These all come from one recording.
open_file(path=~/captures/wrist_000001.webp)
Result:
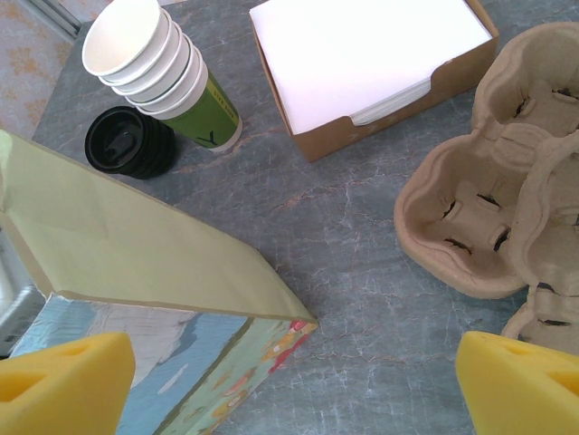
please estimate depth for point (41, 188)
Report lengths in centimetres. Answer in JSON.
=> {"answer_cm": 14.7}
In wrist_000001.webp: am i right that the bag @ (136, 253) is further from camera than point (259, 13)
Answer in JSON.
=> {"answer": false}
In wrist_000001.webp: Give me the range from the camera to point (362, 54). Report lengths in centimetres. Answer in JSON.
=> {"answer_cm": 36.2}
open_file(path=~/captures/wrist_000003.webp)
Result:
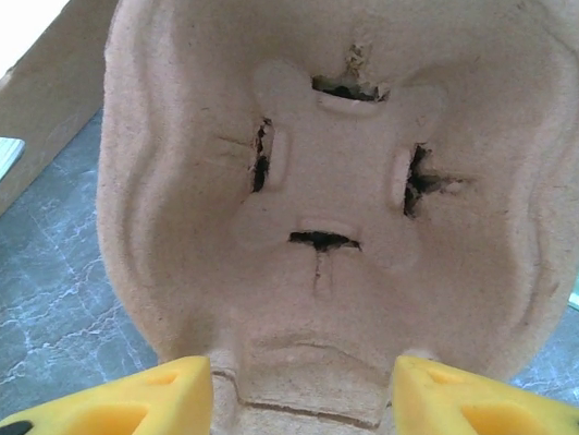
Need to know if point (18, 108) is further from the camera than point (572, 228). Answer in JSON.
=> {"answer": true}
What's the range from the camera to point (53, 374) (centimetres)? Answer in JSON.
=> {"answer_cm": 18.5}
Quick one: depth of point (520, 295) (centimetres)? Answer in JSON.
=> {"answer_cm": 9.1}
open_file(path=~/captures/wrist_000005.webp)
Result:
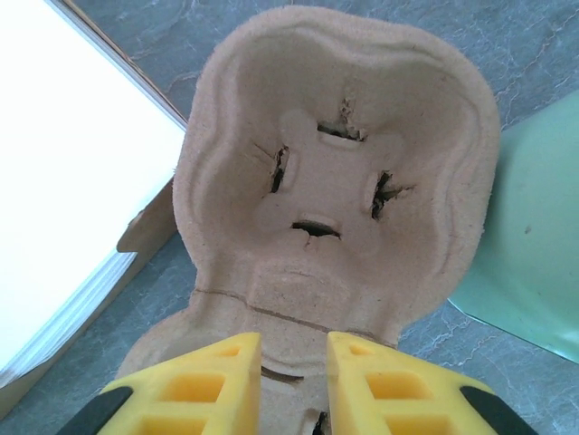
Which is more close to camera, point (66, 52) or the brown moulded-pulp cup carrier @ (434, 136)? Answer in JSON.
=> {"answer": "brown moulded-pulp cup carrier @ (434, 136)"}
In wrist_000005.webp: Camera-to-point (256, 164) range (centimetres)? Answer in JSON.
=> {"answer_cm": 13.9}
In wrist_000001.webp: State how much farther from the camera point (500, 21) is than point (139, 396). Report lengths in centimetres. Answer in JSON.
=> {"answer_cm": 19.5}
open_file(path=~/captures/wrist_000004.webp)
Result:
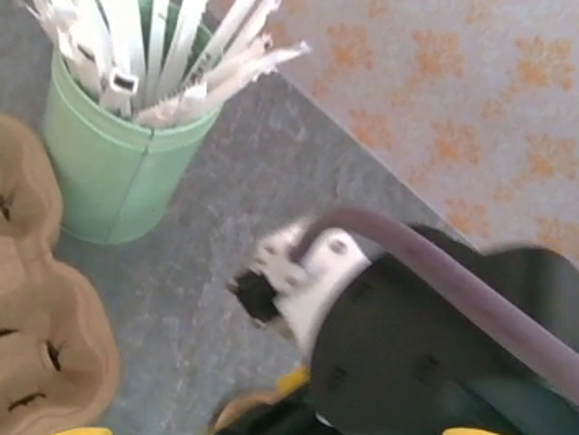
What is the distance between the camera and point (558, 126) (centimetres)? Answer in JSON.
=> {"answer_cm": 58.4}
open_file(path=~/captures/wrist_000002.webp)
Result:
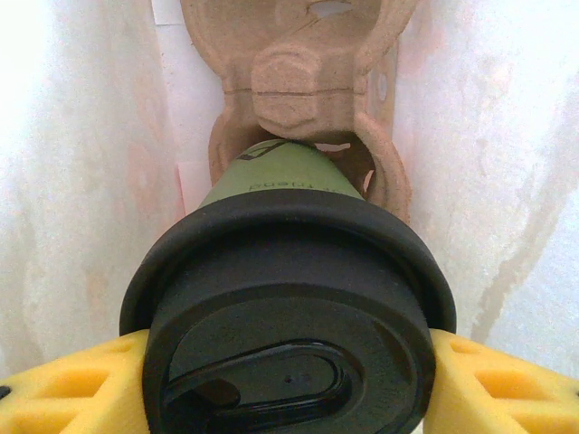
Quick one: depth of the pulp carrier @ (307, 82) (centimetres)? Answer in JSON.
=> {"answer_cm": 14.2}
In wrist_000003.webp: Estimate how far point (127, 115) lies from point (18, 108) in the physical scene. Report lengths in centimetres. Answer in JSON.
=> {"answer_cm": 6.0}
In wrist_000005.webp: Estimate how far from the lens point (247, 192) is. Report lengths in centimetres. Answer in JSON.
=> {"answer_cm": 13.9}
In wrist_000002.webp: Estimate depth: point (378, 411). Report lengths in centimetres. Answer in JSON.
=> {"answer_cm": 8.3}
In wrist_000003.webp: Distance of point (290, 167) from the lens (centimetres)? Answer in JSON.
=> {"answer_cm": 12.8}
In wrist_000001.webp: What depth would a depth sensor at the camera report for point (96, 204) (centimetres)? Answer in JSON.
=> {"answer_cm": 17.3}
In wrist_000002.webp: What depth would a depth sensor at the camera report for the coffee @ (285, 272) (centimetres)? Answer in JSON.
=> {"answer_cm": 6.5}
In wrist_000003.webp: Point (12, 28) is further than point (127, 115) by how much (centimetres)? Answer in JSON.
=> {"answer_cm": 2.9}
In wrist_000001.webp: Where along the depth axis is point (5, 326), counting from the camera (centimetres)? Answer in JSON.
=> {"answer_cm": 14.4}
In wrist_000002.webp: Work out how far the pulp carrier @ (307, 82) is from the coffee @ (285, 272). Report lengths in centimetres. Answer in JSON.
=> {"answer_cm": 10.1}
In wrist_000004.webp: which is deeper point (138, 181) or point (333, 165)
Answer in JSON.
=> {"answer": "point (333, 165)"}
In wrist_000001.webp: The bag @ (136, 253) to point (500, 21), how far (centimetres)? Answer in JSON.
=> {"answer_cm": 42.0}
